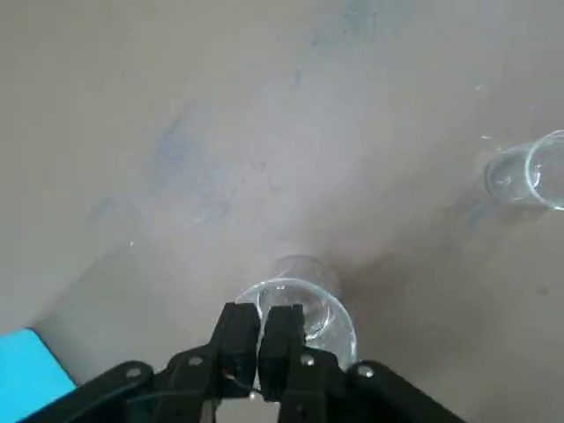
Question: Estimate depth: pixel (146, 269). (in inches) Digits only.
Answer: 11.8

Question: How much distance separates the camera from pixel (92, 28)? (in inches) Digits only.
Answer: 11.6

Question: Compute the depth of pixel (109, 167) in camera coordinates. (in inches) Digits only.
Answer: 11.7

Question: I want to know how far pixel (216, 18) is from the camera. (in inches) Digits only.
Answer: 11.2

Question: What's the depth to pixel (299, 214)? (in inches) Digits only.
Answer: 11.2

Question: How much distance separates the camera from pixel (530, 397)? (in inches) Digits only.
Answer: 10.8

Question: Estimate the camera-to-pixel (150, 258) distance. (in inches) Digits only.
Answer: 11.7

